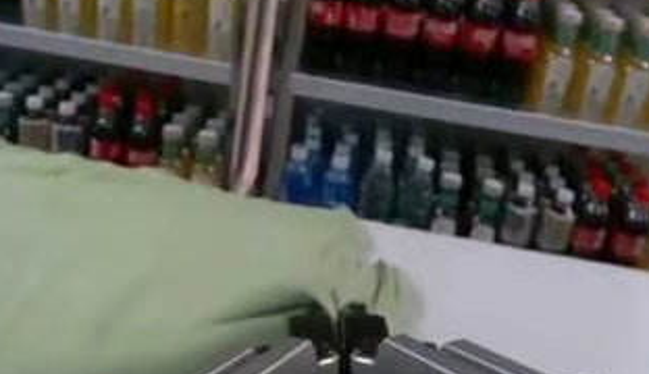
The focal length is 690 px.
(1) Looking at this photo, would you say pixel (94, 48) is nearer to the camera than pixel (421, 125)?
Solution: yep
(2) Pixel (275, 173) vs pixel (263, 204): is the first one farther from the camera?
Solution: yep
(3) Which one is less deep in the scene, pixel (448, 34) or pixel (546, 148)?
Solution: When pixel (448, 34) and pixel (546, 148) are compared by distance to the camera, the closer is pixel (448, 34).
